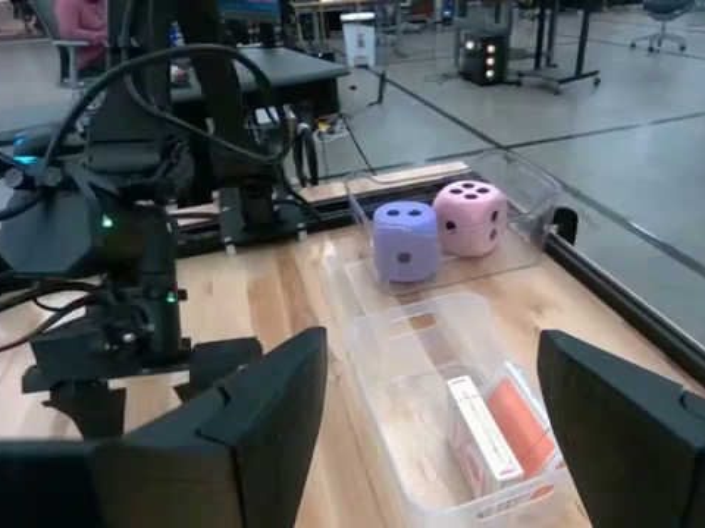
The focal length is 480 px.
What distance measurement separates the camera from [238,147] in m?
0.64

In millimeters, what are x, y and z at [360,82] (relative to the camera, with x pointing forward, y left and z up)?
(5266, -97, 1997)

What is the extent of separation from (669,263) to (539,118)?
227.5 cm

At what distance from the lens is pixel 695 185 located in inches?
107.98

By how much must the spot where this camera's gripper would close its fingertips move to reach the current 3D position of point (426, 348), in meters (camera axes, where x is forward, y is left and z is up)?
(0.400, -0.061, -0.072)

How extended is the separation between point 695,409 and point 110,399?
1.421 ft

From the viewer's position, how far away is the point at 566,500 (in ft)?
1.12

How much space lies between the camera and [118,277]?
1.237 feet

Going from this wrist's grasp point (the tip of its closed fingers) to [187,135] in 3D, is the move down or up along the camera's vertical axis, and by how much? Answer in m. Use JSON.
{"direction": "up", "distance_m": 0.128}

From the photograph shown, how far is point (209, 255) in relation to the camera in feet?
2.36

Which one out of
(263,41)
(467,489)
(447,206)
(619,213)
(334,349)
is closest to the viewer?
(467,489)

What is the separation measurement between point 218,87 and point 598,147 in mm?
3465

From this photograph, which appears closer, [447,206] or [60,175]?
[60,175]

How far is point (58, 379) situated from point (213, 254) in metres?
0.37

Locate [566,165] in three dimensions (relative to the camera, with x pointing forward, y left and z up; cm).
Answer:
(312.7, -144.9, 67.2)

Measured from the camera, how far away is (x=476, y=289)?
590 mm

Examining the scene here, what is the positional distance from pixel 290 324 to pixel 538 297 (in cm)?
29.9

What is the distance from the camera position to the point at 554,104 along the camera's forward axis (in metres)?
4.28

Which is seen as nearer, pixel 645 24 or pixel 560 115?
pixel 560 115

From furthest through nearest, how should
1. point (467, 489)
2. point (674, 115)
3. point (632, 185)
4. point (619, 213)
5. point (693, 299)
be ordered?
point (674, 115) > point (632, 185) > point (619, 213) > point (693, 299) > point (467, 489)

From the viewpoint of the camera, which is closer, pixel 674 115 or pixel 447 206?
pixel 447 206

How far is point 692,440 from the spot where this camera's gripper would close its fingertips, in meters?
0.06

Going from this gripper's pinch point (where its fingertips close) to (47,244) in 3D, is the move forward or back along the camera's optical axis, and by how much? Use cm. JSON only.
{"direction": "forward", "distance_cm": 22.0}

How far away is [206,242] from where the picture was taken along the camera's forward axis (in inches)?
28.36

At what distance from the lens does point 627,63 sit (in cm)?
519.5

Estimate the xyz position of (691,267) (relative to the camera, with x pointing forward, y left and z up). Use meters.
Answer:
(2.053, -1.546, -0.017)

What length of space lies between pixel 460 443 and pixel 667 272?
7.039 ft
